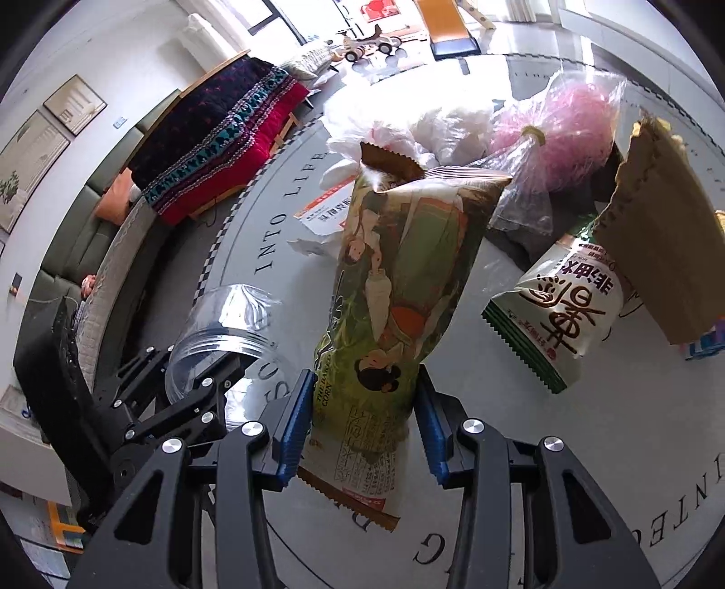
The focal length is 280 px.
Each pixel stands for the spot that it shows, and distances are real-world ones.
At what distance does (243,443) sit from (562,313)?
5.27 inches

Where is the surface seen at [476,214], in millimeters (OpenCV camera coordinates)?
(36, -30, 81)

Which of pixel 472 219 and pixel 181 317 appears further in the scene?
pixel 181 317

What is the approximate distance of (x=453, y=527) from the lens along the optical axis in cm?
11.4

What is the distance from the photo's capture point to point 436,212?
82 millimetres

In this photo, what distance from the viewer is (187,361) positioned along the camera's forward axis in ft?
0.471

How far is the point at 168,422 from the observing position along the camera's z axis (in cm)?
11.9

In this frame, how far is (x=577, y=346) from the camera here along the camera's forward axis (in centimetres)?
9.6

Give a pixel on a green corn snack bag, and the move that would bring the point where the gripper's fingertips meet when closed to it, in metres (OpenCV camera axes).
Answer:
[399, 290], offset (0.010, -0.042, -0.039)

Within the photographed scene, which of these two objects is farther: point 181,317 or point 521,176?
point 181,317

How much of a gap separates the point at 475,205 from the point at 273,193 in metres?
0.328

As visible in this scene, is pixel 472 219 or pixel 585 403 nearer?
pixel 472 219

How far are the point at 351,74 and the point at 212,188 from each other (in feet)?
5.331

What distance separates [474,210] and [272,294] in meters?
0.210

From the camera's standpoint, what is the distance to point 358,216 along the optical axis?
92 millimetres

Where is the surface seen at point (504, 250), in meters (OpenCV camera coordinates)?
(0.096, -0.039, 0.172)

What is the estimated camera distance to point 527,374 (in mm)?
135

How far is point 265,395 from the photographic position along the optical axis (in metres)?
0.204
